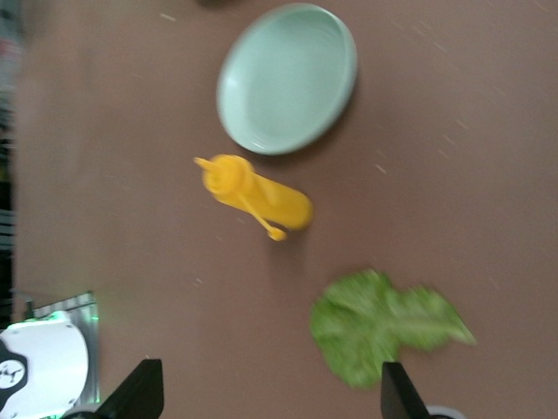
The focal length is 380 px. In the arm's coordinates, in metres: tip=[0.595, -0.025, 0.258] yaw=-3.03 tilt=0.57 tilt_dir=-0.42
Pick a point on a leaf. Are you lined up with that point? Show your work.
Leaf: pixel (363, 319)
Where the gripper would land: (404, 327)
Error right in the picture: about -0.044 m
Error up in the picture: about 0.006 m
Picture right, in the arm's axes = (cos(yaw), sin(yaw)) = (cos(-3.03), sin(-3.03)) = (-0.994, -0.111)
Picture up, in the arm's axes = (-sin(yaw), cos(yaw)) = (0.111, -0.994)
Move = error right * picture right + error up * picture up = -0.044 * (-0.994, -0.111) + 0.006 * (0.111, -0.994) = (0.044, -0.001) m
Target = tip + move = (0.595, -0.025) + (0.044, -0.001) = (0.639, -0.026) m
Length of the move = sqrt(0.044^2 + (-0.001)^2) = 0.044 m
Lined up (within 0.02 m)? 0.044 >= 0.02, so no
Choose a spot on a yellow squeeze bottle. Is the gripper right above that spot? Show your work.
Yellow squeeze bottle: pixel (232, 179)
Where the gripper would land: (404, 327)
Error right in the picture: about -0.111 m
Error up in the picture: about 0.133 m
Picture right, in the arm's axes = (cos(yaw), sin(yaw)) = (cos(-3.03), sin(-3.03)) = (-0.994, -0.111)
Picture up, in the arm's axes = (-sin(yaw), cos(yaw)) = (0.111, -0.994)
Move = error right * picture right + error up * picture up = -0.111 * (-0.994, -0.111) + 0.133 * (0.111, -0.994) = (0.125, -0.120) m
Target = tip + move = (0.595, -0.025) + (0.125, -0.120) = (0.720, -0.145) m
Length of the move = sqrt(0.125^2 + (-0.120)^2) = 0.173 m
Lined up (within 0.02 m)? 0.173 >= 0.02, so no
